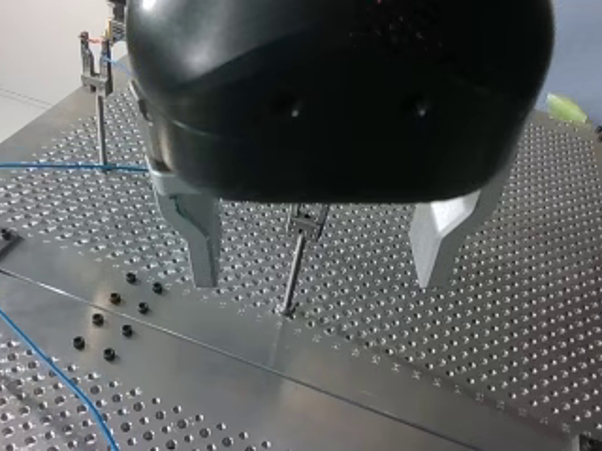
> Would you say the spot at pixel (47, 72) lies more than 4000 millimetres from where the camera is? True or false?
False
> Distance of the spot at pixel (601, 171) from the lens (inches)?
Around 35.7 inches
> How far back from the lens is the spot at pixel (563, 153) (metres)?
Around 0.933 metres
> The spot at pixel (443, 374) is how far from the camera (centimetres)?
Around 55.4 centimetres
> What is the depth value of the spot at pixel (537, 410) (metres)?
Around 0.541 metres
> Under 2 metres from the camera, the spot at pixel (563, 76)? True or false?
True
